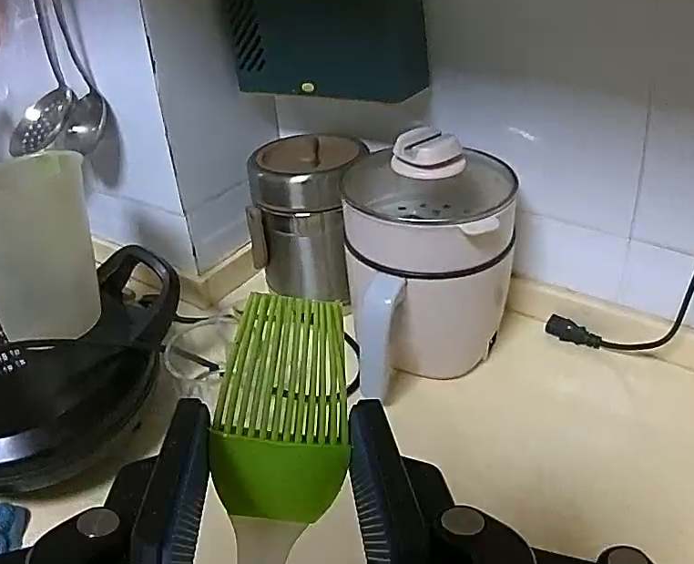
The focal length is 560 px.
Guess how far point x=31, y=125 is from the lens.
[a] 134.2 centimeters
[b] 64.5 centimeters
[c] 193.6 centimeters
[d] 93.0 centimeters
b
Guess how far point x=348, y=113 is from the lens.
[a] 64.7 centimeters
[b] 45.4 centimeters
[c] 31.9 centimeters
a
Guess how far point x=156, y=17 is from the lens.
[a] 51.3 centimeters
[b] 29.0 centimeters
a
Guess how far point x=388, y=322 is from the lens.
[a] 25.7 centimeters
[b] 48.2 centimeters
b
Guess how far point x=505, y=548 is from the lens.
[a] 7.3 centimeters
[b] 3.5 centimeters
a
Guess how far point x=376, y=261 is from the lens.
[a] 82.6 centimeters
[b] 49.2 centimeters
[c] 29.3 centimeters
b
